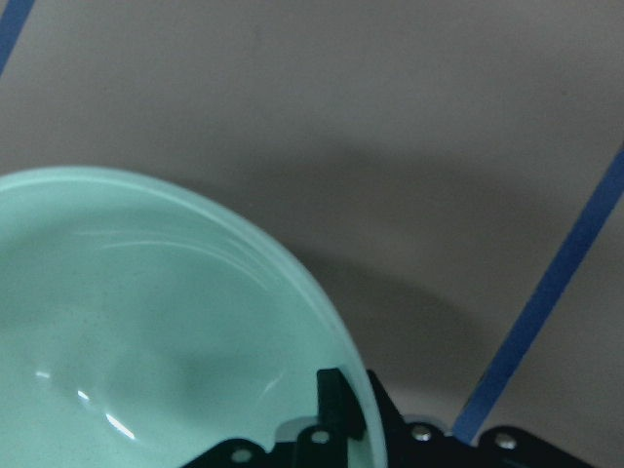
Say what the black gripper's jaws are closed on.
The rim of the pale green dish.
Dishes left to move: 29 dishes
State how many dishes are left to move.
There are 29 dishes left to move.
How far do you reckon the green bowl near (145,331) is from the spot at pixel (338,59) (centimetres)? A rough figure will do.
12
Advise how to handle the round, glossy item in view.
Grip it firmly by the rim and keep it level so it doesn't slip or tip.
how far between the spot at pixel (371,230) and the spot at pixel (563,101)
Use centimetres. A rough figure will do.
8
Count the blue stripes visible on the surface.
There are two blue stripes visible.
Kindly provide the distance between the spot at pixel (285,86) and the spot at pixel (549,118). Use centimetres. A rough figure will do.
10
